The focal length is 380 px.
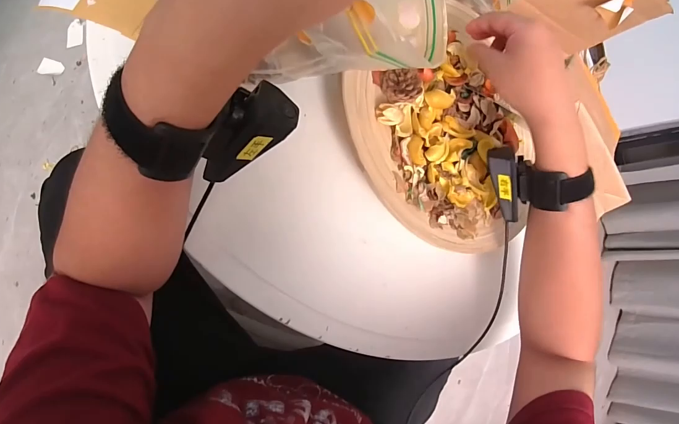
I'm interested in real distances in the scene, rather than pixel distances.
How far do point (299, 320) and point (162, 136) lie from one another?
21.7cm

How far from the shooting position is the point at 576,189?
0.27m

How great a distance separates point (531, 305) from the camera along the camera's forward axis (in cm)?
32.4

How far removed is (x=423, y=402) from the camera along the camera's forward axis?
1.881 feet

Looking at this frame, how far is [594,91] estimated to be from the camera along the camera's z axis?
560 mm

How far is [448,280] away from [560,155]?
0.19m

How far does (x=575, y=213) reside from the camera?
28.2 cm

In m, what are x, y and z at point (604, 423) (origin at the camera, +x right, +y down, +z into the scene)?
(1.832, 1.450, 1.855)

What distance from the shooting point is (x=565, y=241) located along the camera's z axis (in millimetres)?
286

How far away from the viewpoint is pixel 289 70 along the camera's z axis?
0.820 ft

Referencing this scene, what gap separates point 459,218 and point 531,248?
82 mm

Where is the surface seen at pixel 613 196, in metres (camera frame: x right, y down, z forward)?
(0.432, -0.031, 0.490)

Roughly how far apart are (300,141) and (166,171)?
18.5 centimetres

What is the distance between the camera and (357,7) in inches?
6.98

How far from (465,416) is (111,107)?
139.1cm

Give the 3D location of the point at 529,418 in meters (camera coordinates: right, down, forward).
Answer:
(0.166, 0.181, 0.268)

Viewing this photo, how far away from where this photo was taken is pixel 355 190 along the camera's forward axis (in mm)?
367
